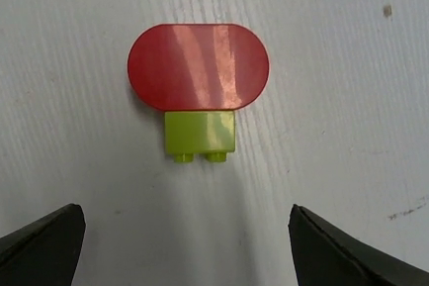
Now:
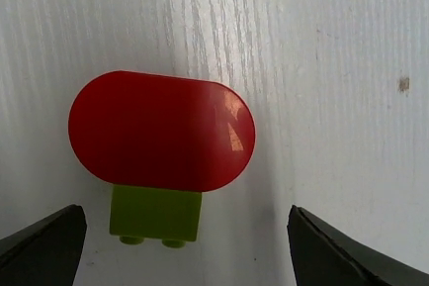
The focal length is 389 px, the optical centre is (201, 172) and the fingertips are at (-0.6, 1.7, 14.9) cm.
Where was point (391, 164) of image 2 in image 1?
[389, 77]
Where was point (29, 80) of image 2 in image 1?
[94, 38]
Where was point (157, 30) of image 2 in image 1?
out of view
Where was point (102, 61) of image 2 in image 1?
[149, 19]
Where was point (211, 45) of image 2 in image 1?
out of view
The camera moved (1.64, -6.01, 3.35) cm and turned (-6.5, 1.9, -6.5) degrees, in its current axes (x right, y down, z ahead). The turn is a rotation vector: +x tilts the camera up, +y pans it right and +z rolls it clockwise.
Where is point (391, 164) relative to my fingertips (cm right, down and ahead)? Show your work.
Same point in image 1: (389, 77)
Lens distortion: small
With the camera's turn undone = (389, 77) rotated by (6.5, -1.9, 6.5) degrees = (391, 53)
Shift in y = 53 - 164 = -111 px
Pixels from centre = 53 - 172 = -119 px
Depth = (focal length × move down - pixels from centre × move ahead) / shift = (389 × (-6.01) - (-119) × 3.35) / (-111) = (-2337.89 - (-398.65)) / (-111) = -1939.24 / (-111) = 17.5 cm
Right of the camera = (x - centre x) × depth / focal length = (391 - 201) × 17.5 / 389 = 8.5 cm
Down from the camera = (y - centre y) × depth / focal length = (164 - 172) × 17.5 / 389 = -0.4 cm
From the fingertips = (right, down, depth) - fingertips = (8.5, -0.4, 17.5) - (-0.6, 1.7, 14.9) = (9.1, -2.1, 2.6) cm
Between the fingers? no
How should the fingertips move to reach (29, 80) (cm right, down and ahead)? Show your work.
Same point in image 1: (94, 38)
Lens distortion: small
With the camera's turn undone = (94, 38) rotated by (6.5, -1.9, 6.5) degrees = (94, -28)
Shift in y = -28 - 80 = -108 px
Pixels from centre = -28 - 172 = -200 px
Depth = (focal length × move down - pixels from centre × move ahead) / shift = (389 × (-6.01) - (-200) × 3.35) / (-108) = (-2337.89 - (-670)) / (-108) = -1667.89 / (-108) = 15.4 cm
Right of the camera = (x - centre x) × depth / focal length = (29 - 201) × 15.4 / 389 = -6.8 cm
Down from the camera = (y - centre y) × depth / focal length = (80 - 172) × 15.4 / 389 = -3.6 cm
From the fingertips = (right, down, depth) - fingertips = (-6.8, -3.6, 15.4) - (-0.6, 1.7, 14.9) = (-6.2, -5.3, 0.5) cm
Between the fingers? no
